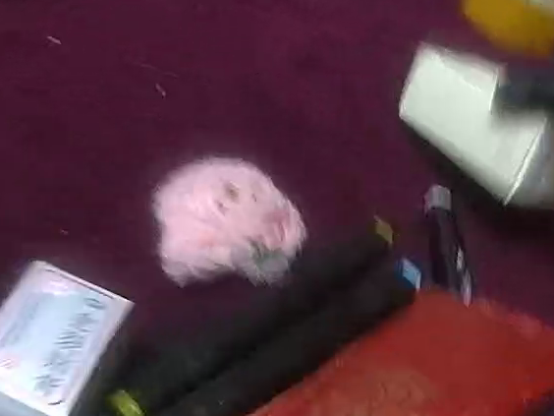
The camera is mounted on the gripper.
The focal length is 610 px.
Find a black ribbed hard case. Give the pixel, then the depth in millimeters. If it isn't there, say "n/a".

n/a

Is a pink fluffy ball visible?

yes

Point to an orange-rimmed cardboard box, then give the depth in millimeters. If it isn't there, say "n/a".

n/a

Give the pixel coordinates of a small white card box. If it isn't there, say "n/a".

(44, 344)

